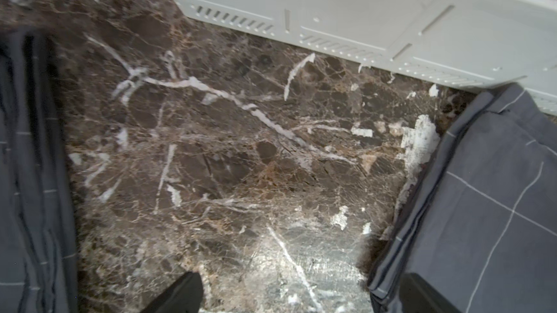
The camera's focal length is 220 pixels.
hand lateral shift for the pillowcase at 520,209 (cm; count right as positive) ... 19.3
the pillowcase at 520,209 distance to camera (cm) ... 19.0
